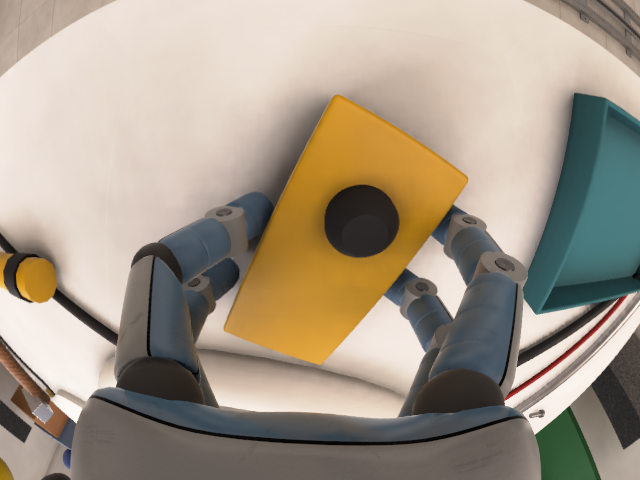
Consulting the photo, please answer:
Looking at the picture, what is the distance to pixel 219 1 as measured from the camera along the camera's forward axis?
0.290ft

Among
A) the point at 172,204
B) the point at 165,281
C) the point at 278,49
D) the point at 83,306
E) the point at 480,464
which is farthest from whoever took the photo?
the point at 83,306

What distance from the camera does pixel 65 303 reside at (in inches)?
7.07

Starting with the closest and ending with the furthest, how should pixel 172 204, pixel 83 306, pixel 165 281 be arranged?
pixel 165 281 < pixel 172 204 < pixel 83 306

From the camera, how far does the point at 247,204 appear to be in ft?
0.363

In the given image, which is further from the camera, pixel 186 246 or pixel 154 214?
pixel 154 214

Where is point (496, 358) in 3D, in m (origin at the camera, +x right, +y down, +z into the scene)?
(0.035, 0.023, 0.043)

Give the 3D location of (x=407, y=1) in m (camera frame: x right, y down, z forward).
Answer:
(0.041, -0.111, 0.088)

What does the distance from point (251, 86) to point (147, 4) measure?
3.21 inches

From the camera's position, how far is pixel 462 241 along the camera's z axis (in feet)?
0.305

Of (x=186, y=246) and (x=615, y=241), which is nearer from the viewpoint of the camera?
(x=186, y=246)

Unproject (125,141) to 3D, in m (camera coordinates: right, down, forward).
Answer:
(-0.111, -0.056, 0.122)

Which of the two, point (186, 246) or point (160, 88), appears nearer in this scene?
point (186, 246)

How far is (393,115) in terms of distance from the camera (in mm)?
117

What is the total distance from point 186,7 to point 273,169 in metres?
0.099

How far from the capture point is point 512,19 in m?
0.084

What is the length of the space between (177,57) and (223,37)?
26mm

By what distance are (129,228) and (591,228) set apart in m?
0.337

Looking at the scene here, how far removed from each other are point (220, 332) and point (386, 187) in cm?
16.5

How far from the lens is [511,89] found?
105 mm

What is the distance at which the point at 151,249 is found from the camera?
7.6cm

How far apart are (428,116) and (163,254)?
0.127 meters

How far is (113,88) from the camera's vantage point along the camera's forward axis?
0.106 m
